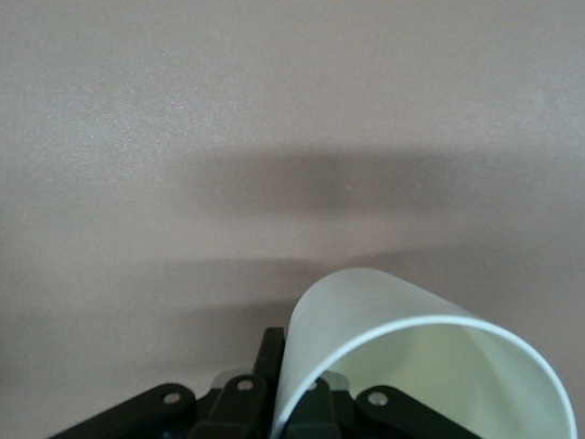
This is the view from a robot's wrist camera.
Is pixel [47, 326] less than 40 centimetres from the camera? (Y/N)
Y.
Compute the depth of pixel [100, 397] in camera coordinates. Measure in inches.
8.2 inches.
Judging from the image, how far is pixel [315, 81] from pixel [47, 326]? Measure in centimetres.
16.9 centimetres.
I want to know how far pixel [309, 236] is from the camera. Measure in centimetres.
20.1 centimetres.
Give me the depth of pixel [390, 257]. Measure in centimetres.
20.5 centimetres.
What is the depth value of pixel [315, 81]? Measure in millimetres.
191 millimetres.
